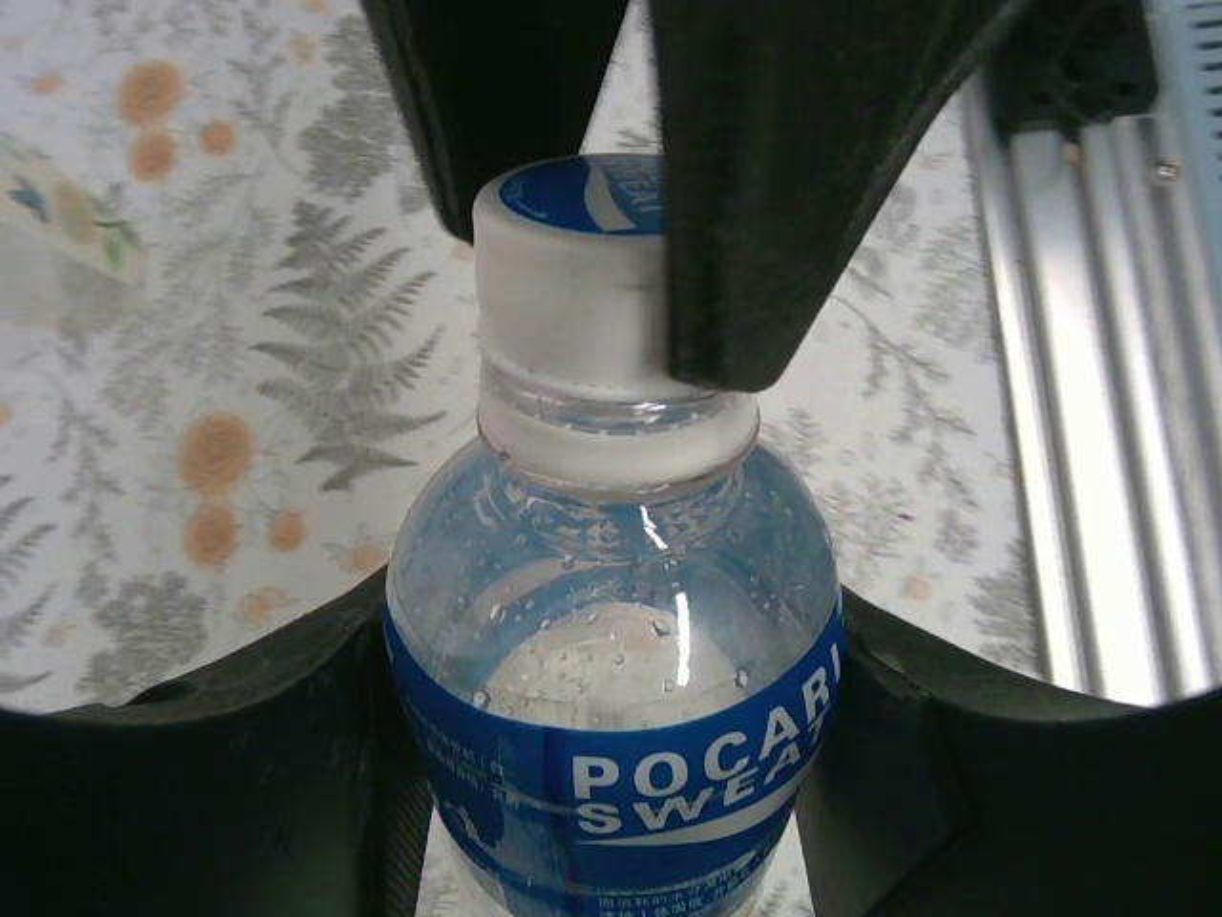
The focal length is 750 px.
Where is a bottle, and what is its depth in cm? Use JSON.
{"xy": [617, 621], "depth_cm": 7.9}
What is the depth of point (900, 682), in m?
0.081
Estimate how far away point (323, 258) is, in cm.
38.1
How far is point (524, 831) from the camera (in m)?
0.085
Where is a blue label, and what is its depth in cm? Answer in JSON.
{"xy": [638, 822], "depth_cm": 8.0}
